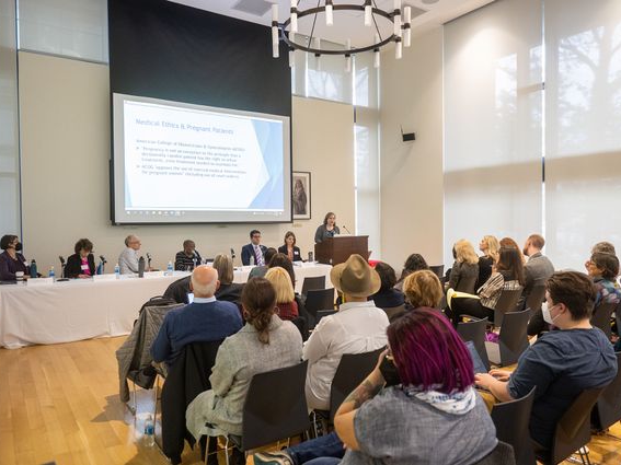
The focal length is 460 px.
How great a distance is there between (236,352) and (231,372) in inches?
3.5

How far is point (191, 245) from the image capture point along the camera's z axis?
7.00 meters

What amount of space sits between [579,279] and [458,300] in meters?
2.75

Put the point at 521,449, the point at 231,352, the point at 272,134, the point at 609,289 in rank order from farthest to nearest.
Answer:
the point at 272,134
the point at 609,289
the point at 231,352
the point at 521,449

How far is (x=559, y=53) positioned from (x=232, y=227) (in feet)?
20.5

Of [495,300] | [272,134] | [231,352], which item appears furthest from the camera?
[272,134]

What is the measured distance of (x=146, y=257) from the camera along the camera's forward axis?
7734 millimetres

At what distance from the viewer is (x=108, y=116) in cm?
754

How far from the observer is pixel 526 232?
7.92m

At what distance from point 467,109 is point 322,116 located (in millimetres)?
2923

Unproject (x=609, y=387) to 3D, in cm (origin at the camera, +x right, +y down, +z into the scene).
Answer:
(146, 76, 226)

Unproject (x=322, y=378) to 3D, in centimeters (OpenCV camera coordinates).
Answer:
(6, 75, 240)

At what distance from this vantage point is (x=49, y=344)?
5294 millimetres

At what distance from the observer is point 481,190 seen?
8677 millimetres

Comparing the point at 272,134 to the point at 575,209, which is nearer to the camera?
the point at 575,209

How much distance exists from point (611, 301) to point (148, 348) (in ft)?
11.6

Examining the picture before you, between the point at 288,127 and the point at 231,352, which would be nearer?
the point at 231,352

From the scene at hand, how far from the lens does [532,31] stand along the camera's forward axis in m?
7.75

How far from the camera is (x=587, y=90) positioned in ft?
23.2

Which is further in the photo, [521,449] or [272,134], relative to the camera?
[272,134]

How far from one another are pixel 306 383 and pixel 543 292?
3.35m

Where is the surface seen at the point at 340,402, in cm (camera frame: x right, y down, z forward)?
(15, 85, 232)

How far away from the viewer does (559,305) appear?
199 cm
